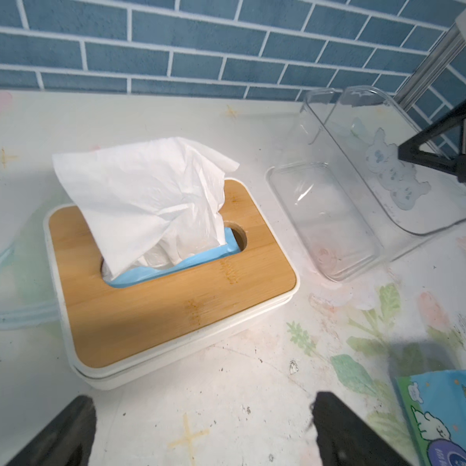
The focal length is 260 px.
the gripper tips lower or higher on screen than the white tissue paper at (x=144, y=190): lower
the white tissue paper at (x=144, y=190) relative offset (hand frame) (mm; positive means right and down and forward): -31, -52, +72
